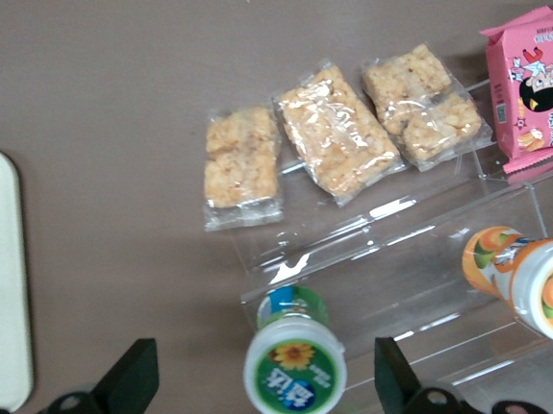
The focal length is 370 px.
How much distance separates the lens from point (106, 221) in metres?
0.367

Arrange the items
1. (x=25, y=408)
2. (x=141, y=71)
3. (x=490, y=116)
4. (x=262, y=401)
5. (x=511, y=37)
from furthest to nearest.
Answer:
(x=25, y=408) > (x=141, y=71) > (x=490, y=116) > (x=511, y=37) > (x=262, y=401)

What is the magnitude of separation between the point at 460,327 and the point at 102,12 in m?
0.461

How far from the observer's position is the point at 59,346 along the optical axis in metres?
0.378

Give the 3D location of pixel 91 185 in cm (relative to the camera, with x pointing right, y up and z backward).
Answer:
(-17.8, 2.0, -36.5)

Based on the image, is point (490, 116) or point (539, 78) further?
point (490, 116)

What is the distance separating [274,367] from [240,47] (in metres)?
0.284

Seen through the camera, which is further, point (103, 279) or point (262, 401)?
point (103, 279)

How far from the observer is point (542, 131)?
11.11 inches

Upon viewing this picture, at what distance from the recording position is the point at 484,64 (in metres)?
0.344

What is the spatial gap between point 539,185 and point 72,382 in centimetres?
50.8

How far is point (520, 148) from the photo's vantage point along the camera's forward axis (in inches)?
11.29

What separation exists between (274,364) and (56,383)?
307 millimetres

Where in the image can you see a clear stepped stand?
(403, 271)

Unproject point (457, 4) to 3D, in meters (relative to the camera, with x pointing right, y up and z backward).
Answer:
(0.170, 0.190, -0.341)

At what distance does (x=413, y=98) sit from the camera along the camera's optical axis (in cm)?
31.0

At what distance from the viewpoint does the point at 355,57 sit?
1.141 feet

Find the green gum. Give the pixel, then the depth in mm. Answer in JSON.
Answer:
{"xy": [293, 369], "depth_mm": 194}

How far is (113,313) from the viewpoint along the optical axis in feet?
1.226
